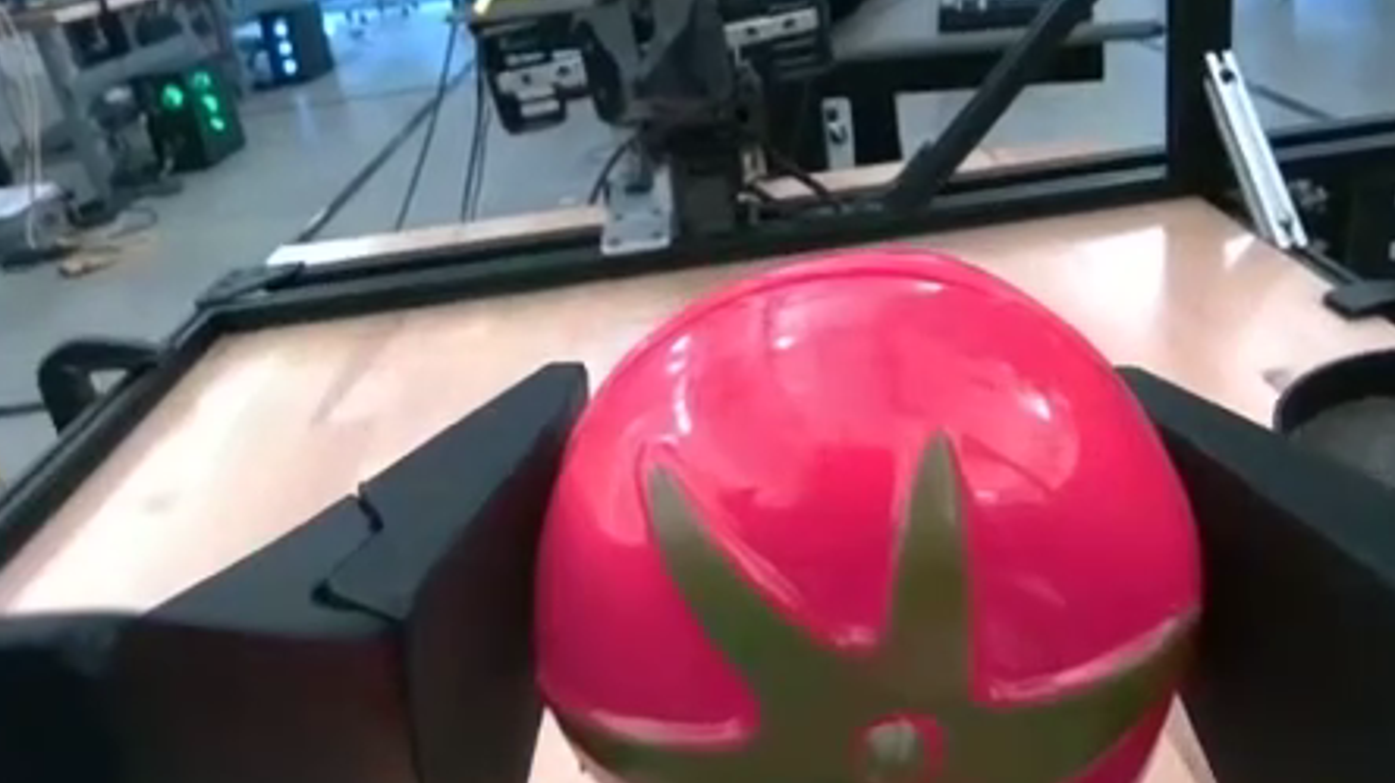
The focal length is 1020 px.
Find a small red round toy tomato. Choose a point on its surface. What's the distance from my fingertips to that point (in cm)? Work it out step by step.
Where the fingertips would meet: at (862, 424), depth ≈ 11.0 cm
Small red round toy tomato: at (868, 561), depth ≈ 6.5 cm
Forward = object depth - fingertip depth = 6.5 - 11.0 = -4.5 cm
Right of the fingertips ≈ -0.4 cm
Down from the fingertips ≈ 0.1 cm
Distance = √(forward² + right² + down²) = √((-4.5)² + (-0.4)² + 0.1²) = 4.5 cm
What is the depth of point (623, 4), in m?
0.52
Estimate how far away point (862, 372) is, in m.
0.07
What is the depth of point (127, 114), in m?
3.94
